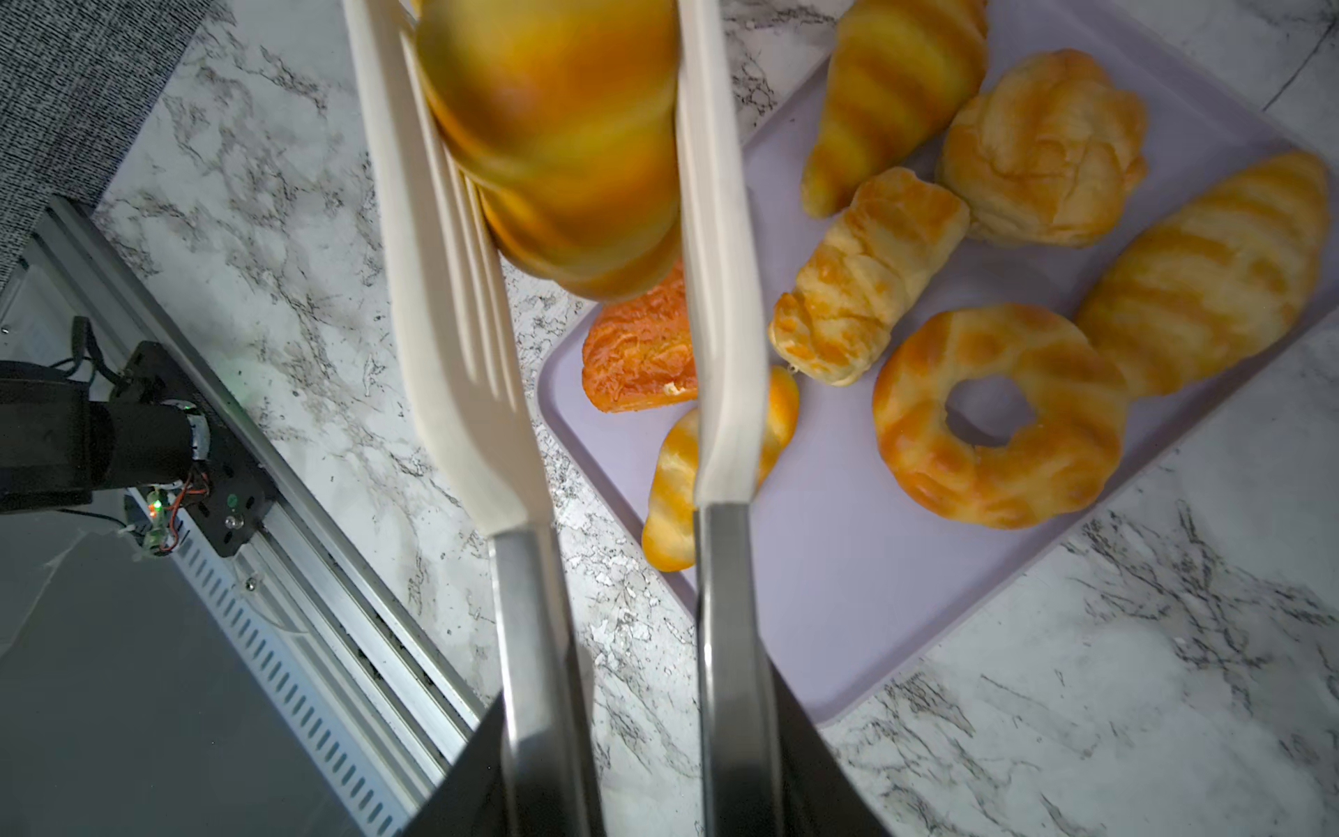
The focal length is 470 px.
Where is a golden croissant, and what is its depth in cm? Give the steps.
Location: (909, 56)
Edge pixels: (826, 91), (950, 120)
Apparent size = sqrt((950 - 826)^2 + (120 - 91)^2) = 127 px
Physical size: about 6.6 cm
Distance = focal length * physical size / apparent size = 470 * 6.6 / 127 = 24.4 cm
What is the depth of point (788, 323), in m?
0.25
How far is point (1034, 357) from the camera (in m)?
0.22
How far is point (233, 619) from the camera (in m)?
0.39
